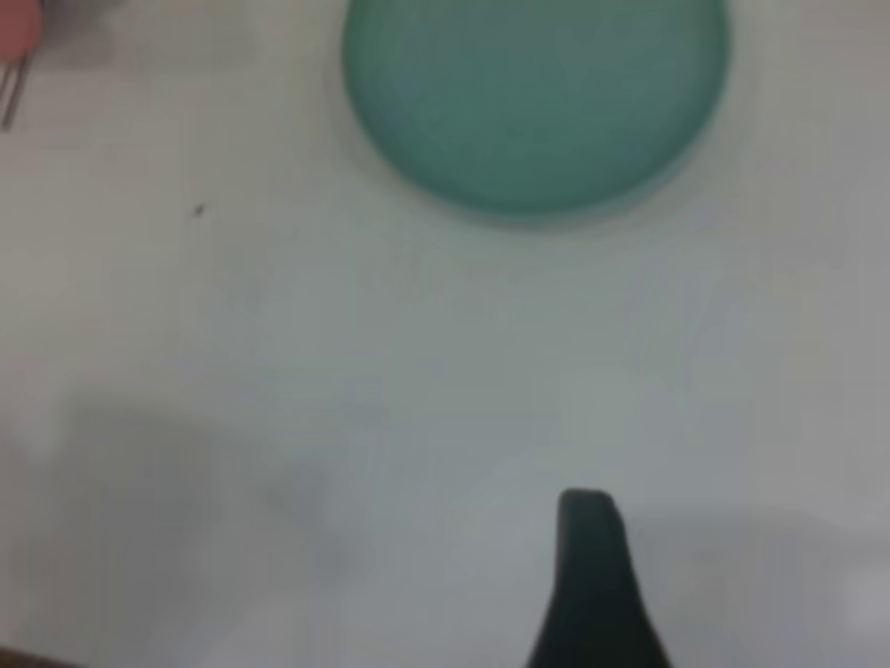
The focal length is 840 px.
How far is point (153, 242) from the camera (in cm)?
46.5
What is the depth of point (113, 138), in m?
0.485
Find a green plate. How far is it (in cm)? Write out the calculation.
Position in the image: (511, 105)
Endpoints: (355, 106), (715, 106)
Size in pixels = 715 - 355 = 360 px
Physical size: about 18.6 cm
Depth = focal length * physical size / size in pixels = 840 * 18.6 / 360 = 43.4 cm
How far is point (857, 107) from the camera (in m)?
0.427
